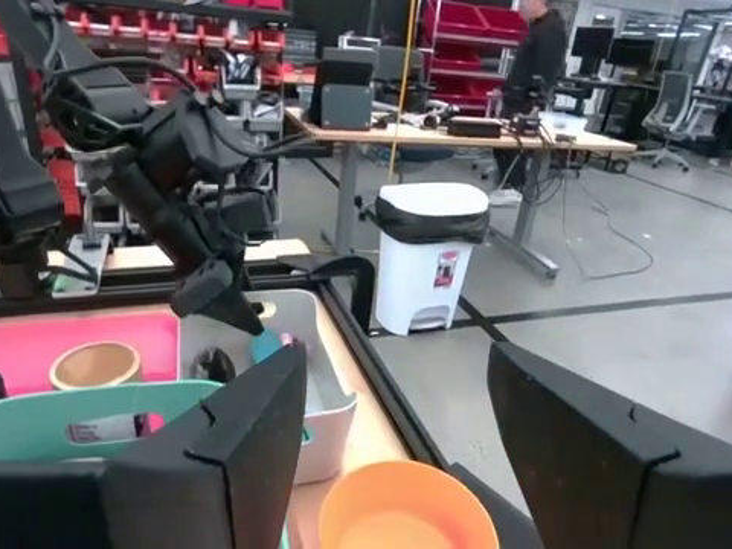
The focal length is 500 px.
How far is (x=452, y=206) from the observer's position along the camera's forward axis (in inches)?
78.91

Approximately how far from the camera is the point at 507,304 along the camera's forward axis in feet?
8.540

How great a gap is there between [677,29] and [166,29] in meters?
5.305

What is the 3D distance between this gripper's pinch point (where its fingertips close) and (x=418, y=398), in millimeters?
1803

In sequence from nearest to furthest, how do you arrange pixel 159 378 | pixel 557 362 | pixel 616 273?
pixel 159 378, pixel 557 362, pixel 616 273

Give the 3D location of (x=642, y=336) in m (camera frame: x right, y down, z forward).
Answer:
(1.358, 0.304, 2.450)

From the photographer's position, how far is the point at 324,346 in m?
0.489

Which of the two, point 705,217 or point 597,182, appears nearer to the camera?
point 705,217

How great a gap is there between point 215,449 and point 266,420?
0.51 inches

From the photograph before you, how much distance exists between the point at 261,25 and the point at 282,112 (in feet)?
1.363

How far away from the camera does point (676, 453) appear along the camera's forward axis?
6.0 cm

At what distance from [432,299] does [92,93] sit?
1885mm

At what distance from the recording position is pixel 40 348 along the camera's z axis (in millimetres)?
471

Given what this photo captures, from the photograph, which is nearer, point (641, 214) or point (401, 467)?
point (401, 467)

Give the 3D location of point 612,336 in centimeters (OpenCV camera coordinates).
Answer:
(119.5, 30.1, 242.3)

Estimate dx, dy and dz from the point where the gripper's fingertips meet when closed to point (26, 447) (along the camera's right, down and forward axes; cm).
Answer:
(-22.0, 9.0, 18.9)

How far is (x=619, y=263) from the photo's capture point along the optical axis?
3235 mm

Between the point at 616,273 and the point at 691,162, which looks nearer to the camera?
the point at 616,273

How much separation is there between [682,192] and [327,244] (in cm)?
389.4

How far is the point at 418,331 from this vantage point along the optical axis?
2267 mm

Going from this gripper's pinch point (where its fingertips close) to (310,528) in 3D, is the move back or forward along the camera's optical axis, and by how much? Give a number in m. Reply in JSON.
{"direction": "forward", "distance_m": 0.258}

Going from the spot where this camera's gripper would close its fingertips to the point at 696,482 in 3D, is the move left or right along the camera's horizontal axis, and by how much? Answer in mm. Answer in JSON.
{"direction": "right", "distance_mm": 28}

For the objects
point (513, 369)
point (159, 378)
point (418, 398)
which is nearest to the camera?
point (513, 369)

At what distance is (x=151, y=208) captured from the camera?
0.423 metres

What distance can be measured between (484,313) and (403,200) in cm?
82.5

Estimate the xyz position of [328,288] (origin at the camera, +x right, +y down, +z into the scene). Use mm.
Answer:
(-53, 20, 684)

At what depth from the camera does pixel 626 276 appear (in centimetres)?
307.1
